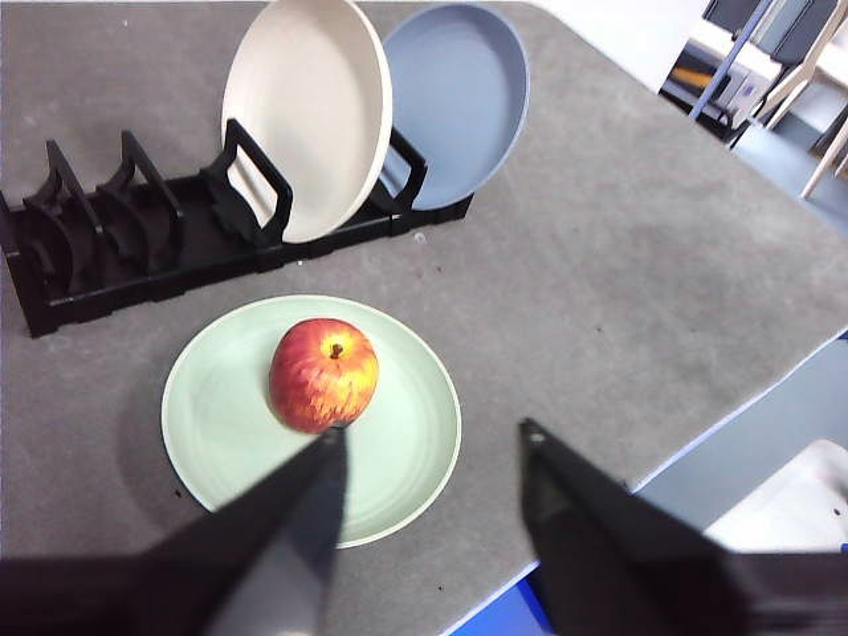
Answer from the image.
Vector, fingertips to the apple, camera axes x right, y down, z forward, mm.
-69, 6, 249
